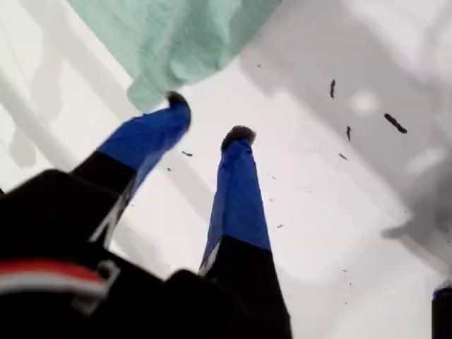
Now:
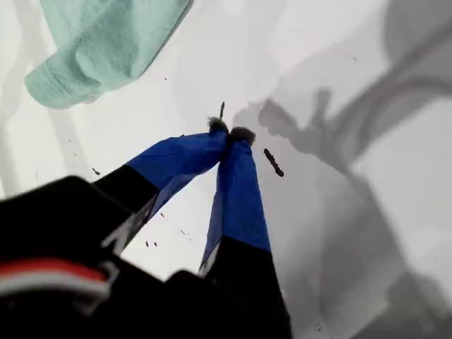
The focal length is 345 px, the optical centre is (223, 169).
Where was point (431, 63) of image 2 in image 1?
out of view
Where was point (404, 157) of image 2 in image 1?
out of view
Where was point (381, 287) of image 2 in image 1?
out of view
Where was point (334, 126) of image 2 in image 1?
out of view
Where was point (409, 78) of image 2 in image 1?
out of view
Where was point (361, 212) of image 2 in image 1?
out of view
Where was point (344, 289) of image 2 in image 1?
out of view
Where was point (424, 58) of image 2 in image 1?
out of view
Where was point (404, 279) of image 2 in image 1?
out of view
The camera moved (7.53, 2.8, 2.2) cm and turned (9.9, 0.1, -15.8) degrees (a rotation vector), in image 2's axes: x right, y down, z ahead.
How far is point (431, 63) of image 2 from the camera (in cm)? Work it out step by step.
Match in image 1: out of view, so can't triangulate
Depth by eye: about 12.5 cm
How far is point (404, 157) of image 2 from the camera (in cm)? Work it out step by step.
Match in image 1: out of view, so can't triangulate
Depth by eye: about 13.6 cm
